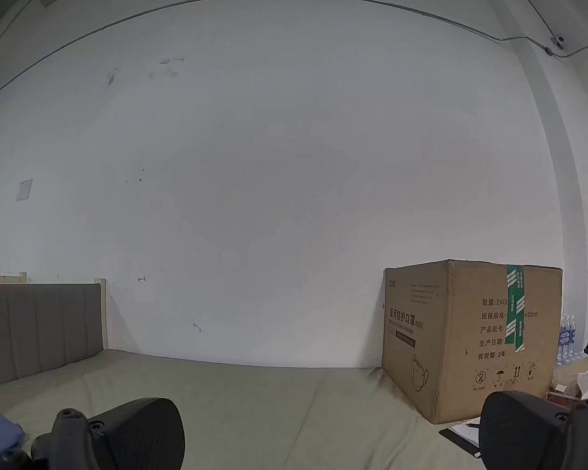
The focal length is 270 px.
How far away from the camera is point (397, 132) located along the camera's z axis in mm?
1373

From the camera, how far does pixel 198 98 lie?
145.0 cm

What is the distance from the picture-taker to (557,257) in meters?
1.238

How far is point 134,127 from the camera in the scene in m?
1.428

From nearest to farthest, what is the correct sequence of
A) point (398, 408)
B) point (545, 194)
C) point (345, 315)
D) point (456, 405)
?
point (456, 405), point (398, 408), point (345, 315), point (545, 194)

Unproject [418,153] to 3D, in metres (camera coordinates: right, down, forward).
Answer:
(0.684, -0.477, 1.347)

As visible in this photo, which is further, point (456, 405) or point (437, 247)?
point (437, 247)

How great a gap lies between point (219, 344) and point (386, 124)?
1.476 metres

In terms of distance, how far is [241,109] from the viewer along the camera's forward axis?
4.660 ft

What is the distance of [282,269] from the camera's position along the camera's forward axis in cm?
125.5

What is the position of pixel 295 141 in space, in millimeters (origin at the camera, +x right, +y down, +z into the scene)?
(1, -498, 1372)

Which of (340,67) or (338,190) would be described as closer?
(338,190)

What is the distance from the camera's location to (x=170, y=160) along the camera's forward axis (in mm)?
1376

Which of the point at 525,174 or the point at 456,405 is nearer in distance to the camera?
the point at 456,405

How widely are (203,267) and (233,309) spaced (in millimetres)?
256

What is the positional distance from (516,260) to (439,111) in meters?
1.053

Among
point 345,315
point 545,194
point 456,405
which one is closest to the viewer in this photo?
point 456,405

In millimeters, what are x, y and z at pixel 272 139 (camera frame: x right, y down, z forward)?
(-122, -513, 1378)

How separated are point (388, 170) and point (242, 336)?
1129 mm

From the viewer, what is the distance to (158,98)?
146.4 centimetres

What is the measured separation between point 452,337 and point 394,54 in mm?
1807

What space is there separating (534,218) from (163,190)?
2300mm

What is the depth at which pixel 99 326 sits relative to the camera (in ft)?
3.775
